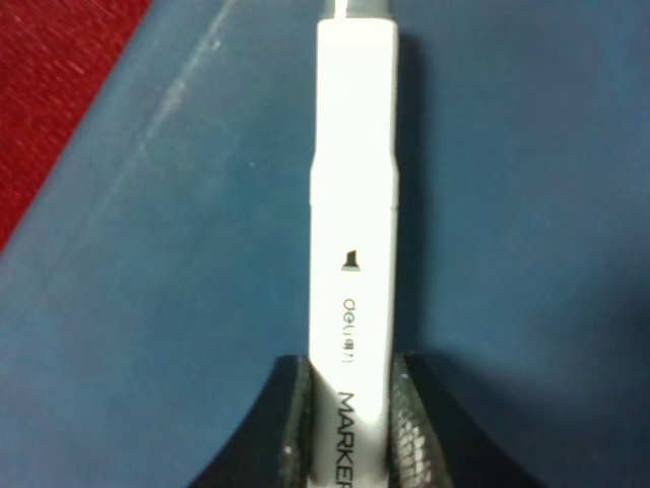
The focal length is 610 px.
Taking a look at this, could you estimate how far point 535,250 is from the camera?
12.0 cm

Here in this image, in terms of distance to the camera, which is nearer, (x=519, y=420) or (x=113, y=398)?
(x=113, y=398)

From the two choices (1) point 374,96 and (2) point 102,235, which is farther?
(2) point 102,235

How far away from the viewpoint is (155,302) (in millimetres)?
130

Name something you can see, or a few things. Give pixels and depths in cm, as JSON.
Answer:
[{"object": "white pen", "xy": [352, 255], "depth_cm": 10.5}]

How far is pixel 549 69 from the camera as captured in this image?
4.47 inches

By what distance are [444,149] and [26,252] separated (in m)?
0.089

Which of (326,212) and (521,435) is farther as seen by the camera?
(521,435)

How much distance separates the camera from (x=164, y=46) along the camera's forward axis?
11.9 cm

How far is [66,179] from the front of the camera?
0.416 ft

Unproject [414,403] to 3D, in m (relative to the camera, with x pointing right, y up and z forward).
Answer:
(0.014, -0.024, 0.096)

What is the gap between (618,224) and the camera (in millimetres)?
119

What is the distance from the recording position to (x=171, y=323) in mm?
131

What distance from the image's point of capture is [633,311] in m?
0.122

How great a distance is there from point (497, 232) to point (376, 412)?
42mm

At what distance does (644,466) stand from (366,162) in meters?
0.062

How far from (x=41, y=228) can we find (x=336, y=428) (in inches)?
2.90

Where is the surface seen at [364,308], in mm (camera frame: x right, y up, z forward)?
(7, -11, 106)
